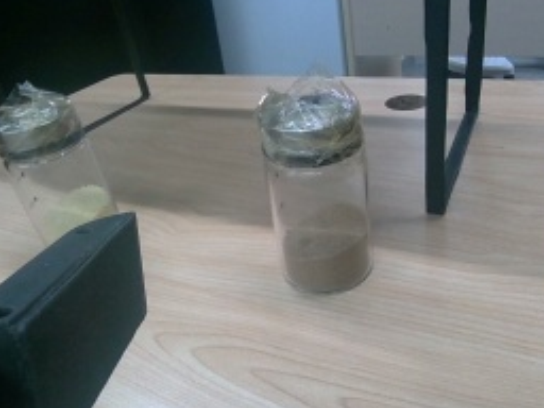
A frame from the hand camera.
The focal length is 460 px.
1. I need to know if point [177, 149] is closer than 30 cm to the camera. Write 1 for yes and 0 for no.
0
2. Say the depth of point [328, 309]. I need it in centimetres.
29.6
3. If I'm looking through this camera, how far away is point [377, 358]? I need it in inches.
10.1
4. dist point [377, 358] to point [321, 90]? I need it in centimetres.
15.6
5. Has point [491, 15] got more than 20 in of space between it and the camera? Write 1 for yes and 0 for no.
1
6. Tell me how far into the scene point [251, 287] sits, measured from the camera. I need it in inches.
12.9
